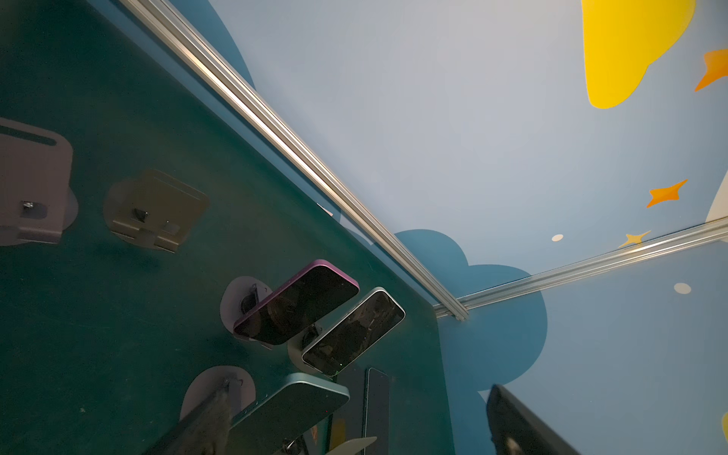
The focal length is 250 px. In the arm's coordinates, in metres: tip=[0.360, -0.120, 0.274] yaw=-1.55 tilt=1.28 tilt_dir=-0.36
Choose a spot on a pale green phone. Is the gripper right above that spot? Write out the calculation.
Pale green phone: pixel (354, 331)
Spot straight below the gripper: (126, 435)
Gap right in the picture ~ 0.173 m
Gap up in the picture ~ 0.108 m
Picture right, in the arm's axes = (cos(yaw), sin(yaw)) = (cos(-1.55), sin(-1.55)) = (0.021, -1.000)
Picture up, in the arm's axes = (-sin(yaw), cos(yaw)) = (1.000, 0.021)
Move = gap right * picture right + gap up * picture up = 0.173 * (0.021, -1.000) + 0.108 * (1.000, 0.021) = (0.112, -0.171) m
Target = tip + move = (0.360, -0.120) + (0.112, -0.171) = (0.472, -0.291) m
Distance to move = sqrt(0.112**2 + (-0.171)**2) = 0.204 m
Lined up (within 0.02 m)? 0.204 >= 0.02, so no
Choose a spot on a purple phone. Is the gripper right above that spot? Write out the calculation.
Purple phone: pixel (300, 307)
Spot straight below the gripper: (126, 435)
Gap right in the picture ~ 0.081 m
Gap up in the picture ~ 0.107 m
Picture right, in the arm's axes = (cos(yaw), sin(yaw)) = (cos(-1.55), sin(-1.55)) = (0.021, -1.000)
Picture up, in the arm's axes = (-sin(yaw), cos(yaw)) = (1.000, 0.021)
Move = gap right * picture right + gap up * picture up = 0.081 * (0.021, -1.000) + 0.107 * (1.000, 0.021) = (0.109, -0.079) m
Target = tip + move = (0.360, -0.120) + (0.109, -0.079) = (0.469, -0.199) m
Distance to move = sqrt(0.109**2 + (-0.079)**2) = 0.135 m
Lined up (within 0.02 m)? 0.135 >= 0.02, so no
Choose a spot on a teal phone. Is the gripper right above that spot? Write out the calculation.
Teal phone: pixel (300, 397)
Spot straight below the gripper: (126, 435)
Gap right in the picture ~ 0.063 m
Gap up in the picture ~ 0.019 m
Picture right, in the arm's axes = (cos(yaw), sin(yaw)) = (cos(-1.55), sin(-1.55)) = (0.021, -1.000)
Picture up, in the arm's axes = (-sin(yaw), cos(yaw)) = (1.000, 0.021)
Move = gap right * picture right + gap up * picture up = 0.063 * (0.021, -1.000) + 0.019 * (1.000, 0.021) = (0.020, -0.063) m
Target = tip + move = (0.360, -0.120) + (0.020, -0.063) = (0.380, -0.183) m
Distance to move = sqrt(0.020**2 + (-0.063)**2) = 0.066 m
Lined up (within 0.02 m)? 0.066 >= 0.02, so no
